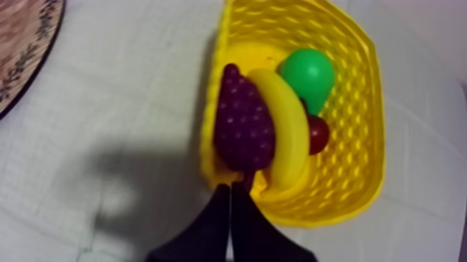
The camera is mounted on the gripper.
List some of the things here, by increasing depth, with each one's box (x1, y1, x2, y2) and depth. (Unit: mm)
1. purple toy grapes: [214, 63, 275, 183], 247 mm
2. yellow toy banana: [248, 69, 310, 194], 263 mm
3. yellow plastic basket: [200, 0, 384, 227], 271 mm
4. red toy cherry: [308, 115, 330, 155], 283 mm

